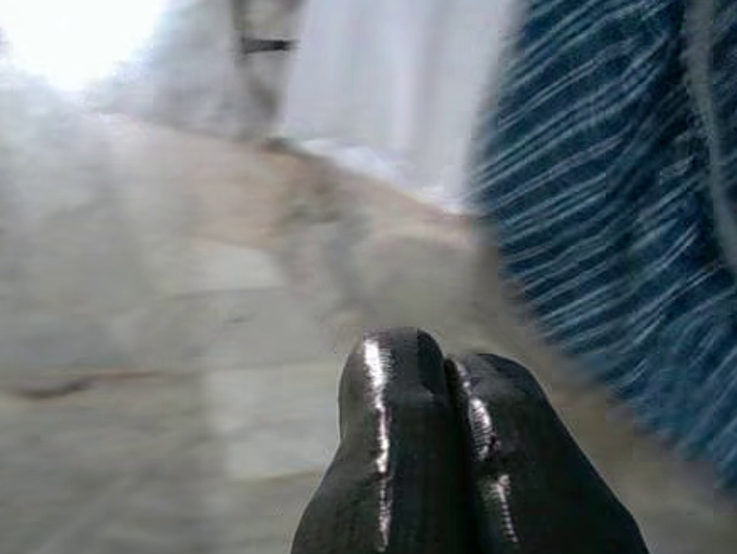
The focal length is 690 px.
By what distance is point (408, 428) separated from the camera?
6.7 centimetres

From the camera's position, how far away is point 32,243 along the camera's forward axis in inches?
36.92

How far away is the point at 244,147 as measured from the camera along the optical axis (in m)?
1.132

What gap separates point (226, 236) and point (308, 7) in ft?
1.083

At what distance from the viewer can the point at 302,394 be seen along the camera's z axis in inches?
33.36

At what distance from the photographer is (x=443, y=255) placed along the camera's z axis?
1029 millimetres

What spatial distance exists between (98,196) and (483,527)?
1041 millimetres

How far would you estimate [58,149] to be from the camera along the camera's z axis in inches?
41.83

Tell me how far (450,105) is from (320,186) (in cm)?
26.1

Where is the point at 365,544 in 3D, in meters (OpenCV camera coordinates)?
(0.000, 0.023, 0.056)

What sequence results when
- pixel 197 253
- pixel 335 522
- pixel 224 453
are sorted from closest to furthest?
pixel 335 522 < pixel 224 453 < pixel 197 253

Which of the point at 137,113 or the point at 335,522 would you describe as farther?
the point at 137,113

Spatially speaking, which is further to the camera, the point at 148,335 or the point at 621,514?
the point at 148,335

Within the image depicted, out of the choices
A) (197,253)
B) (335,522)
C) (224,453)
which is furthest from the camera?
(197,253)

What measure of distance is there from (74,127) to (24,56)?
213mm

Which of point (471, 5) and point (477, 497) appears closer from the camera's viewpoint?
point (477, 497)

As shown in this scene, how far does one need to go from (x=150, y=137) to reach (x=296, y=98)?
0.856 ft

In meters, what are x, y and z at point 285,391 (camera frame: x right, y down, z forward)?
(-0.104, 0.144, 0.848)

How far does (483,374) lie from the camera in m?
0.079

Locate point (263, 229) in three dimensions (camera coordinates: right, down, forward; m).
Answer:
(-0.153, -0.067, 1.011)

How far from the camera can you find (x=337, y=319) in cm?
92.0

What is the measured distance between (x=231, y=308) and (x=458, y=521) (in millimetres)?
871

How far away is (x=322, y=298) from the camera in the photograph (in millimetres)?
939
